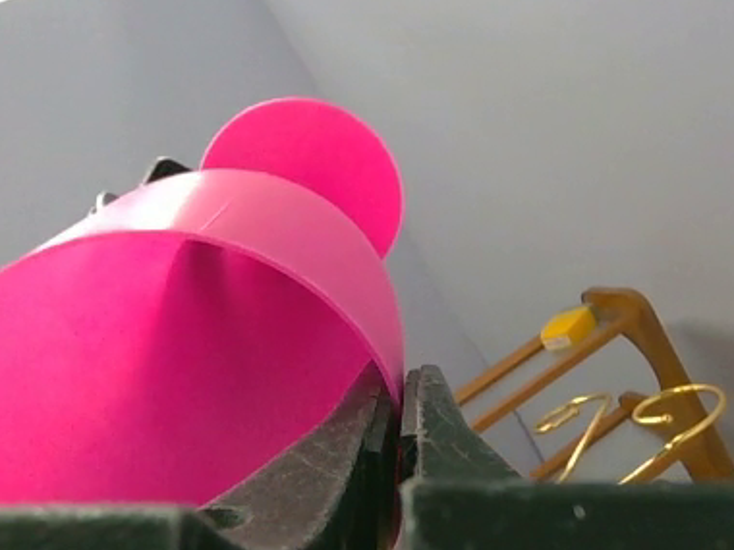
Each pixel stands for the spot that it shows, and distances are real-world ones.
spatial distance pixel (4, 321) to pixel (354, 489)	99 mm
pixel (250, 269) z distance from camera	205 mm
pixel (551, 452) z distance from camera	1055 mm
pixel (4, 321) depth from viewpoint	155 mm
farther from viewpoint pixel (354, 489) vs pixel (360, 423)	Pixel (360, 423)
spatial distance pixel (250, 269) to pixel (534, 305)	760 mm
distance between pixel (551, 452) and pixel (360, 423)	1011 mm
